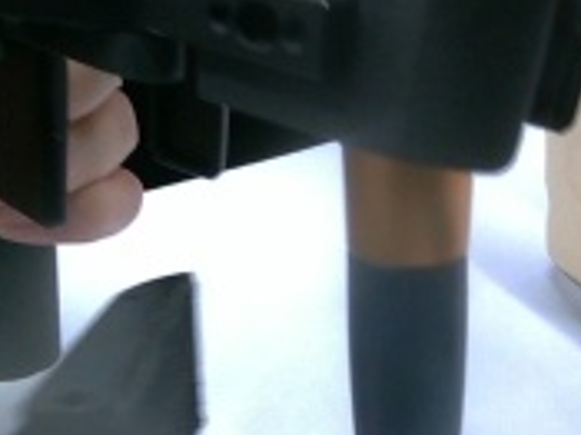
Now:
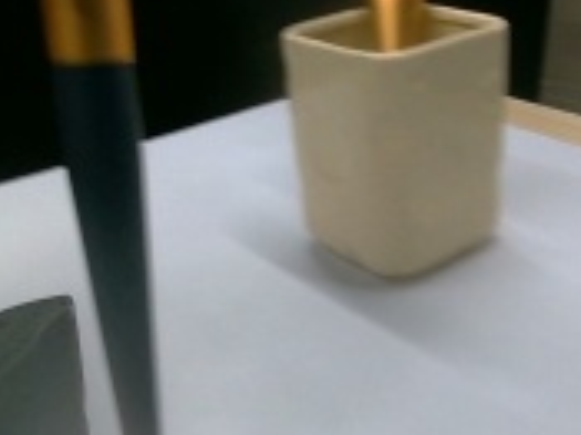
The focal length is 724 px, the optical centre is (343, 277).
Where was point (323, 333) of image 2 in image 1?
[566, 387]
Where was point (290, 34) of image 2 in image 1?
hidden
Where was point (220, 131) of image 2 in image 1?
hidden
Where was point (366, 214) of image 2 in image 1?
out of view
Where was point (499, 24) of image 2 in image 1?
out of view
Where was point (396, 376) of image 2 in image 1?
out of view
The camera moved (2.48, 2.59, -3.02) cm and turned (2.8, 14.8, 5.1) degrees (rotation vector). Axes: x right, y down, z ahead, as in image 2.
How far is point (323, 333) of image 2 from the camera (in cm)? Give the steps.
In image 1: (566, 387)
Lens distortion: small
Corrected for the turn = (566, 387) rotated by (-2.8, -14.8, -5.1) degrees = (383, 406)
Shift in y = 406 − 333 = 73 px
Pixels from centre = 406 − 277 = 129 px
Depth = (focal length × move down − pixels from centre × move ahead) ÷ shift = (724 × 2.59 − 129 × (-3.02)) ÷ 73 = (1875.16 − (-389.58)) ÷ 73 = 2264.74 ÷ 73 = 31.0 cm
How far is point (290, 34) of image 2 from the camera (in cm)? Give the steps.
In image 1: hidden, so can't triangulate
Depth ≈ 32.7 cm
